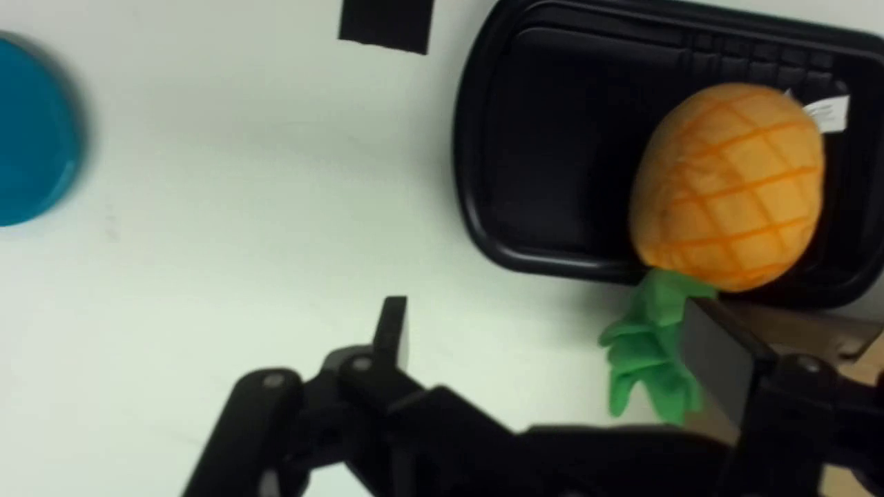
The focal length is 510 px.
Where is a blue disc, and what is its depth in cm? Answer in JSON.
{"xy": [31, 132], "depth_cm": 26.2}
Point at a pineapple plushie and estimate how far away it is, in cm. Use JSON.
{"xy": [732, 186], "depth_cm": 22.1}
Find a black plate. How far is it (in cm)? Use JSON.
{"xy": [545, 158], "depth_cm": 29.1}
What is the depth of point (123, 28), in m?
0.272
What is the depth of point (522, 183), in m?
0.292
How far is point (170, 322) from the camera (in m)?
0.283
